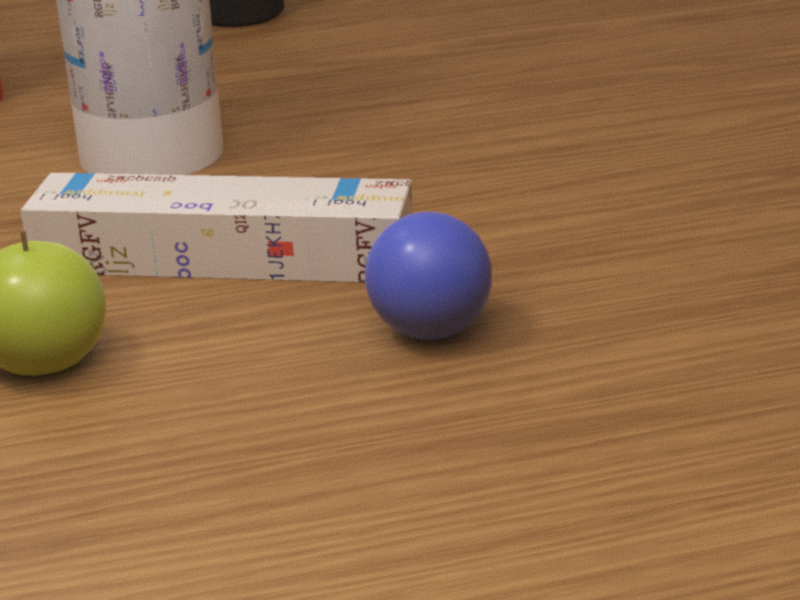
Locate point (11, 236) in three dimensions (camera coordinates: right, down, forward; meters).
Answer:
(-0.215, -0.035, 0.893)

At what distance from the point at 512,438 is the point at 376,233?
0.162 m

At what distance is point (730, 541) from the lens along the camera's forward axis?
0.623m

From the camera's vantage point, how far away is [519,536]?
24.85 inches

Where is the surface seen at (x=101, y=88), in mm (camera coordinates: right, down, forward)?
(-172, -122, 928)

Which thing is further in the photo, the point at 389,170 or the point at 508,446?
the point at 389,170

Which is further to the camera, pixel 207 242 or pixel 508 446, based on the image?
pixel 207 242

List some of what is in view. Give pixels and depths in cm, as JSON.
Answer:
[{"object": "ball", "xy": [428, 275], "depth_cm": 73.4}]

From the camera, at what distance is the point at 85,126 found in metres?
0.950

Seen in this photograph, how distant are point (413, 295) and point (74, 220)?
0.202m

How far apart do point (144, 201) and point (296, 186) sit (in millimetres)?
79

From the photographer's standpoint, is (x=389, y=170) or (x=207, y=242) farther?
(x=389, y=170)

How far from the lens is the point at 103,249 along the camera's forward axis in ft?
2.748

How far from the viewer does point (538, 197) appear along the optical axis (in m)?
0.911

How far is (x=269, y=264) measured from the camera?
828 millimetres

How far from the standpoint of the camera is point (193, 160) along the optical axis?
3.146 feet

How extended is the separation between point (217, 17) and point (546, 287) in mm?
479

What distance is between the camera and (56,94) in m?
1.088
